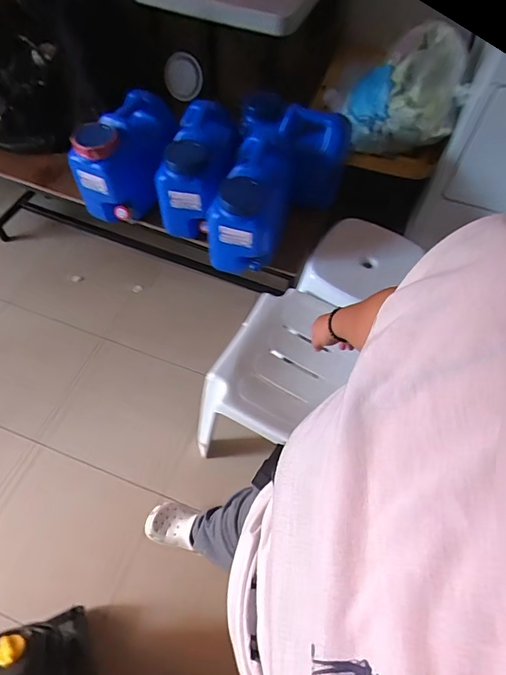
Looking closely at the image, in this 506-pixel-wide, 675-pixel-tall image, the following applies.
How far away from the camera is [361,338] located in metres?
0.549

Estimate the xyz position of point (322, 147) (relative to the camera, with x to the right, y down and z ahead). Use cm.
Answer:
(20.5, -56.0, 123.6)

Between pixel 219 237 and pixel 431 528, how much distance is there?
35.10 inches

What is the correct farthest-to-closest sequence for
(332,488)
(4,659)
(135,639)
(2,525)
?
(2,525) → (135,639) → (4,659) → (332,488)

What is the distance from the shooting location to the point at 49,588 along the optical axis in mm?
1104

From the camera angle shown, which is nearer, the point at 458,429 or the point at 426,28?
the point at 458,429

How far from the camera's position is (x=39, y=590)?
109.7 centimetres

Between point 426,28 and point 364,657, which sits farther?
point 426,28

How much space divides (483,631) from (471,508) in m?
0.047

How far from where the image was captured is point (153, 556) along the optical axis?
3.893ft

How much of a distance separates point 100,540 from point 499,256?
4.124 ft

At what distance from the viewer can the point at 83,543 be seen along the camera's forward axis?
1164mm

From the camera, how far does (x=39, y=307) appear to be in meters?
1.521

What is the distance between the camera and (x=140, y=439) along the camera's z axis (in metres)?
1.272

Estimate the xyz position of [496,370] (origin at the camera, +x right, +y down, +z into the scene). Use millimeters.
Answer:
(121, 17, 208)

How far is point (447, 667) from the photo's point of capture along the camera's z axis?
6.95 inches

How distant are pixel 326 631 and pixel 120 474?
3.700 ft

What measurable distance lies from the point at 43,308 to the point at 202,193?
0.836 meters

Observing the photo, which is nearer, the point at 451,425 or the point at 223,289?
the point at 451,425

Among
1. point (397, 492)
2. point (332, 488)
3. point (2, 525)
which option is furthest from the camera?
point (2, 525)

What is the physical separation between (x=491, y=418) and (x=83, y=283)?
1.606 metres

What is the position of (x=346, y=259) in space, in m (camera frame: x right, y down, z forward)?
(0.257, -0.214, 1.147)

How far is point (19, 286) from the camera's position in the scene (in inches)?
62.34
